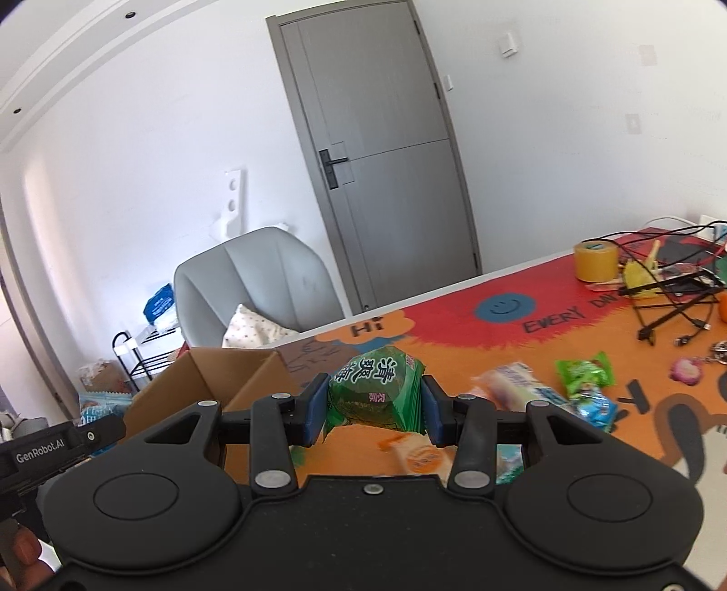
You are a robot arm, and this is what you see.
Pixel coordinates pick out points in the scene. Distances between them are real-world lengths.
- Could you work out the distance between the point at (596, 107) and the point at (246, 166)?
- 1.73 metres
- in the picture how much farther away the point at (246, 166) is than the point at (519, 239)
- 0.24 metres
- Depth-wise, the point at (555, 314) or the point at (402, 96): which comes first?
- the point at (555, 314)
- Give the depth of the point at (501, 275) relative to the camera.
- 0.60 metres
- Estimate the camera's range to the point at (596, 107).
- 0.69 metres
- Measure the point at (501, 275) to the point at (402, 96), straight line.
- 1.58 metres
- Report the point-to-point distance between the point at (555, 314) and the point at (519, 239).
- 1.19 metres
